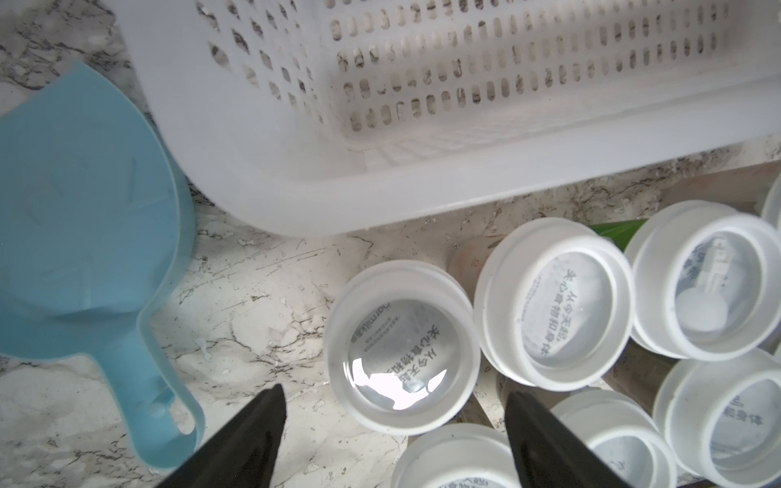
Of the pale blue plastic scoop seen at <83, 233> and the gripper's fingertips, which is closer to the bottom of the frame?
the gripper's fingertips
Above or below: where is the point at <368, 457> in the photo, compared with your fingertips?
below
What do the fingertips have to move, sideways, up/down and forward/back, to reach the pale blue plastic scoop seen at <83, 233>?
left 18.5 centimeters, up 2.3 centimeters, forward 8.7 centimeters
